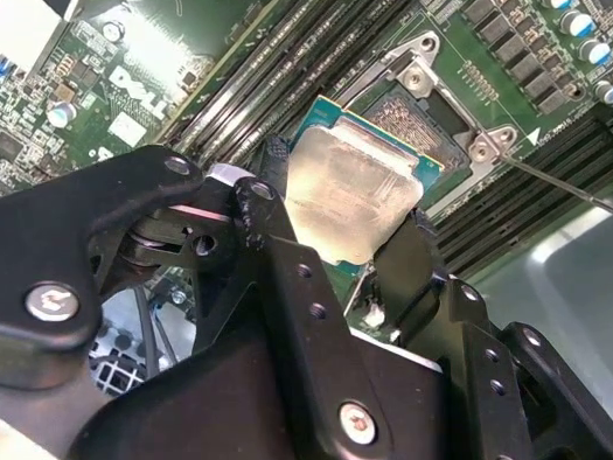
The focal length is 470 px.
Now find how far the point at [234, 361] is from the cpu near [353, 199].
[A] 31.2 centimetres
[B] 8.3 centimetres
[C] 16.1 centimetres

B

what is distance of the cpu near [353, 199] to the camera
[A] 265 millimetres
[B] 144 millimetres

B

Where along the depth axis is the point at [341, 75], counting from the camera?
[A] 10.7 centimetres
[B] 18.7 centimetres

B

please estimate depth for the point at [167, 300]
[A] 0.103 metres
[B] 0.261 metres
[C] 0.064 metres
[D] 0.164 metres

B

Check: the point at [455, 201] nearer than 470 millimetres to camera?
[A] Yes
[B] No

A

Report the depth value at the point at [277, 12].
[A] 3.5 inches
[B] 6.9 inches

B

